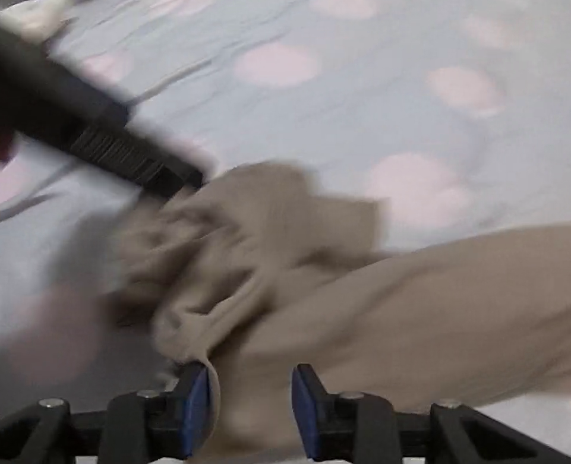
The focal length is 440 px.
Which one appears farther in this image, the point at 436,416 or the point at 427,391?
the point at 427,391

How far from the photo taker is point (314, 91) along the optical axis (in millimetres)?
364

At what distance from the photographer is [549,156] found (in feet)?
1.102

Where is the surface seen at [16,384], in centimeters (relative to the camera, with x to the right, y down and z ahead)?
(-16.8, 9.3, 23.1)

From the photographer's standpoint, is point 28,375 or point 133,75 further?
point 133,75

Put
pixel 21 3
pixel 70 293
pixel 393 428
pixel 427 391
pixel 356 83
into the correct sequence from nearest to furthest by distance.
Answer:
pixel 393 428 < pixel 427 391 < pixel 70 293 < pixel 356 83 < pixel 21 3

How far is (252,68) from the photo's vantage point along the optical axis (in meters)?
0.382

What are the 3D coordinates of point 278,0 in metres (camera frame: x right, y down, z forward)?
(-0.004, -0.261, 0.455)

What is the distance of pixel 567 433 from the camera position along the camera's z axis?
215mm

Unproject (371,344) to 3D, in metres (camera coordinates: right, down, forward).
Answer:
(0.041, 0.052, 0.203)

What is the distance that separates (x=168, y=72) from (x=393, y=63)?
0.208 m

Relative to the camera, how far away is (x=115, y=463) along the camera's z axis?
62mm

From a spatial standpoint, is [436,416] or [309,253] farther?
[309,253]

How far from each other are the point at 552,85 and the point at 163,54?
0.400m

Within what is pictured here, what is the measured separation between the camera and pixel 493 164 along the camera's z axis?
1.068 feet

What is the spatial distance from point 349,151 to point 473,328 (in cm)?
16.3

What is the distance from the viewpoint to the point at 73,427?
0.077 m

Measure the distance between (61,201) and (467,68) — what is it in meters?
0.385

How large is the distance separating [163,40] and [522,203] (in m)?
0.361

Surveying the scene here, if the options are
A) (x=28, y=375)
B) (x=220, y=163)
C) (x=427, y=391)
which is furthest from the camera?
(x=220, y=163)

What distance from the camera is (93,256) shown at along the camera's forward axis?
0.277m

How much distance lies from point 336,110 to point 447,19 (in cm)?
23.1

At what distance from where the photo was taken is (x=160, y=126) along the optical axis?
0.340 m
